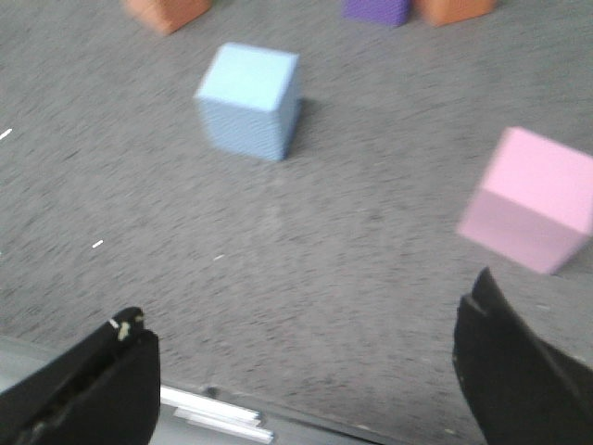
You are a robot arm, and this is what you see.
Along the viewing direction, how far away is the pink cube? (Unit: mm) about 275 millimetres
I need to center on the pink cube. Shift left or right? right
